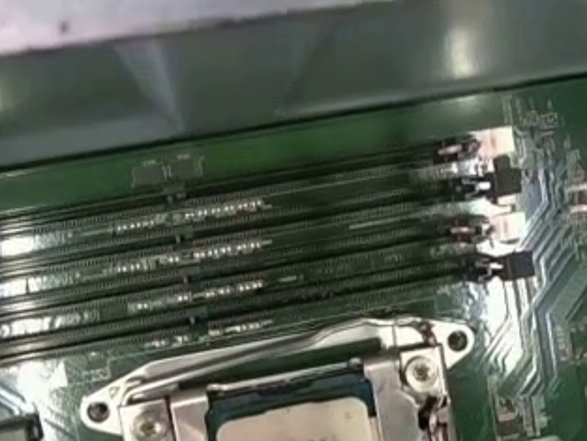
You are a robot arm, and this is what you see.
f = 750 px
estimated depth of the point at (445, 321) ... 0.20m.
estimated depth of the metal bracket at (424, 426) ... 0.19m.
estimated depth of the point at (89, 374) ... 0.19m.
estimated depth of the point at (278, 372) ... 0.19m.
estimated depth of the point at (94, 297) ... 0.19m.
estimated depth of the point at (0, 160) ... 0.18m.
